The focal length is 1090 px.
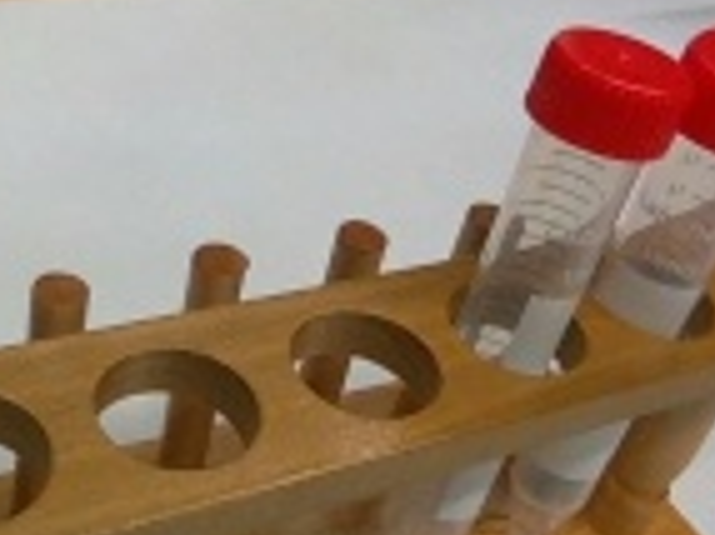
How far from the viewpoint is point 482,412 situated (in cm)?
16.4

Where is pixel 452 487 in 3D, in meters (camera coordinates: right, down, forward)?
(0.015, 0.037, 0.191)

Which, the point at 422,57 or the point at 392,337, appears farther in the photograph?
the point at 422,57

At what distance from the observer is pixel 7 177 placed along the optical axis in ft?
1.028

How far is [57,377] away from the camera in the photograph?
0.478 ft

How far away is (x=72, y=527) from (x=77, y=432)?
0.015 meters

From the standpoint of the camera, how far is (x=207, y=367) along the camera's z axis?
0.516 ft

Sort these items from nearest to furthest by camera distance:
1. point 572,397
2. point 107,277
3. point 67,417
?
point 67,417
point 572,397
point 107,277

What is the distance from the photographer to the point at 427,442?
156mm

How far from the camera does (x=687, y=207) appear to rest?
0.568 ft

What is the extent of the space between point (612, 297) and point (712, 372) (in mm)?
20

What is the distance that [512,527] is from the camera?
0.233 m

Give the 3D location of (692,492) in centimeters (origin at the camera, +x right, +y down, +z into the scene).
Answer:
(8.1, 5.5, 28.8)

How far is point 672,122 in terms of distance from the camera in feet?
0.509

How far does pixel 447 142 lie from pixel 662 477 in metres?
0.179

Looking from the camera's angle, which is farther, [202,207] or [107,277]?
[202,207]

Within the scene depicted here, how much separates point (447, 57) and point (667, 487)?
0.239 metres
